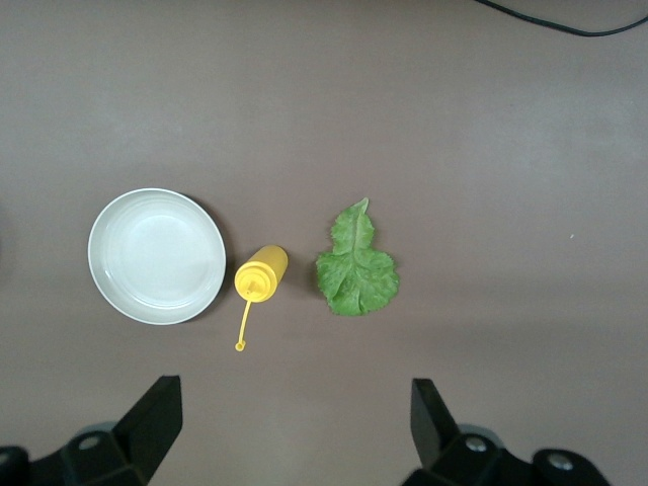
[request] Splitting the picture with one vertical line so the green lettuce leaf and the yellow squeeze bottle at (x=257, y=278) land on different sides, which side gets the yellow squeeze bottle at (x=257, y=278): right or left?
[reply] left
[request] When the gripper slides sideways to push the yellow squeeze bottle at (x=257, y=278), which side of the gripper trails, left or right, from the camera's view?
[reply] right
